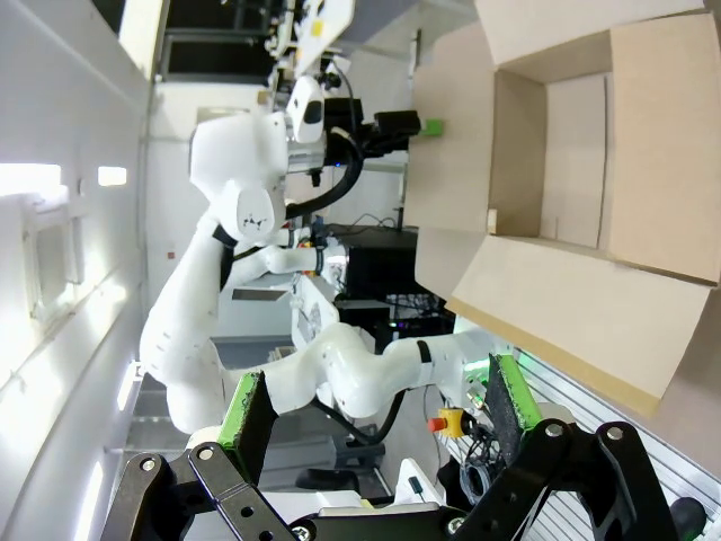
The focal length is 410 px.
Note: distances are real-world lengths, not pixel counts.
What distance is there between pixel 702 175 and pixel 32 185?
3167mm

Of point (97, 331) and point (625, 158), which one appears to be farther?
point (97, 331)

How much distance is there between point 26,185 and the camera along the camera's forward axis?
6.613 feet

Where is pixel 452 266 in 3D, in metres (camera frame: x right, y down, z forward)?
(0.192, -0.028, 0.852)

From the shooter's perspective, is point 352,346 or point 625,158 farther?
point 352,346

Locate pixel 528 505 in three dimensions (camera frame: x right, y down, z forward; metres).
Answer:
(0.036, 0.048, 0.073)

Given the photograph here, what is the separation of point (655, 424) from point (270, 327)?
575.3cm

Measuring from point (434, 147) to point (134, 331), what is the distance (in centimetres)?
482.0

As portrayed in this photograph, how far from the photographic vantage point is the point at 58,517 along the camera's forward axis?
1868 mm

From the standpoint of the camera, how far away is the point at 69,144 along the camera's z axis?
8.618ft

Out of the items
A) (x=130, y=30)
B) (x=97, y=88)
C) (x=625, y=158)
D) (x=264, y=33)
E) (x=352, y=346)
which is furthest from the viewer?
(x=264, y=33)

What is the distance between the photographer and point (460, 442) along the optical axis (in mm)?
1014

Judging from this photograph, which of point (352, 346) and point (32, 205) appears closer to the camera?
point (352, 346)

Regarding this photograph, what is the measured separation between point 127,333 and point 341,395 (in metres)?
4.300

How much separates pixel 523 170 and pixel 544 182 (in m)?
0.047

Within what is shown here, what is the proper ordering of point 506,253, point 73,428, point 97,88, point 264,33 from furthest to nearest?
1. point 264,33
2. point 97,88
3. point 73,428
4. point 506,253

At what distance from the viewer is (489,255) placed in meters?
0.539

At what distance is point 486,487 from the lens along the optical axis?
2.815 feet

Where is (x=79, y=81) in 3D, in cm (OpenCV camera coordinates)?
(-241.4, -169.4, 262.7)

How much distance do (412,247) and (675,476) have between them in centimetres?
170.8

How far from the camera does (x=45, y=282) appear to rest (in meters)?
2.313

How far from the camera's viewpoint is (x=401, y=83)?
277.2cm

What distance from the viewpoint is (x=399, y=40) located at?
276.3cm
